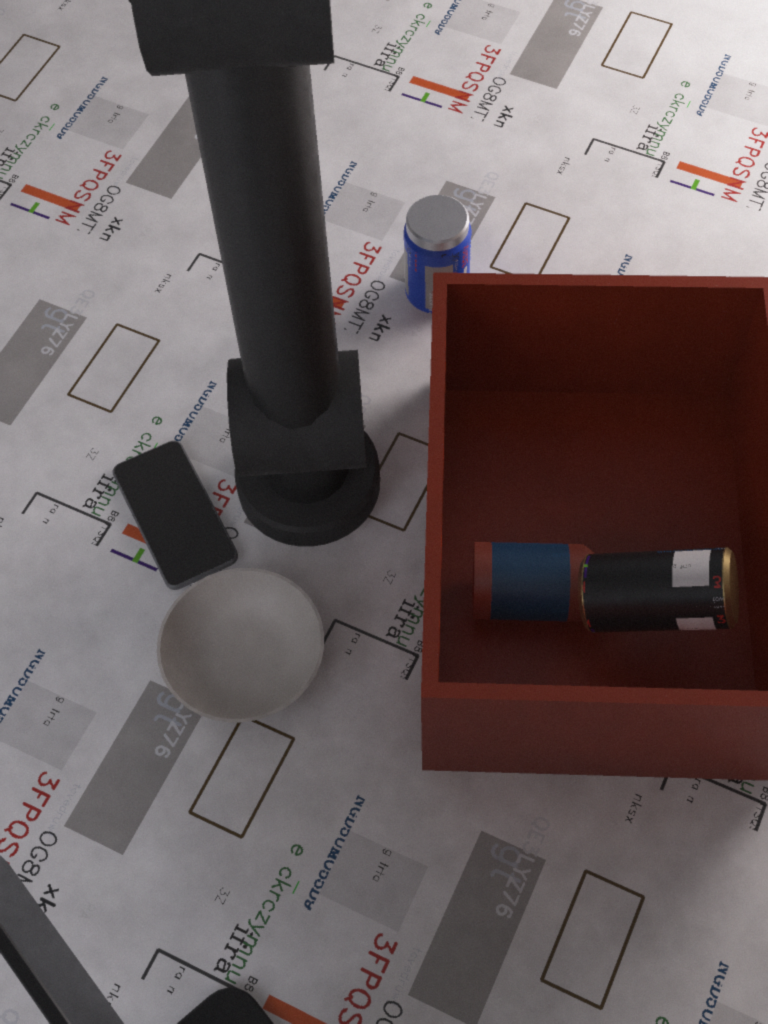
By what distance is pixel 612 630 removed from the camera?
113.4 centimetres

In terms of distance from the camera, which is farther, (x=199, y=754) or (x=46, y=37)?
(x=46, y=37)

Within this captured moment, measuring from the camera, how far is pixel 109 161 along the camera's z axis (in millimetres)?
1519

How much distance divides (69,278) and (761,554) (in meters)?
0.758

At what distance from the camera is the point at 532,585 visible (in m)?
1.179

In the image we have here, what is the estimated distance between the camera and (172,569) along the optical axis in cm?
126.2

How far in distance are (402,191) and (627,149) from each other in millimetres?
253

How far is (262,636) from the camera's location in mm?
1231

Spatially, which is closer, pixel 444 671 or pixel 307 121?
pixel 307 121

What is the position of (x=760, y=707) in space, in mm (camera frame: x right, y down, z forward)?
(277, 144, 1012)

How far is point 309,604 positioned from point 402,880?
0.250 metres

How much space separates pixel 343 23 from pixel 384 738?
881 mm

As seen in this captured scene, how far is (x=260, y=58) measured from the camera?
2.671ft

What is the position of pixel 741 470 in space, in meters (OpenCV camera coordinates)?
(0.330, -0.038, 1.269)

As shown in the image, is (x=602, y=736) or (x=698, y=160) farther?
(x=698, y=160)

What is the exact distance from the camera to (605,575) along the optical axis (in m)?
1.119

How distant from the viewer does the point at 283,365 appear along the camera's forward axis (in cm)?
107.7
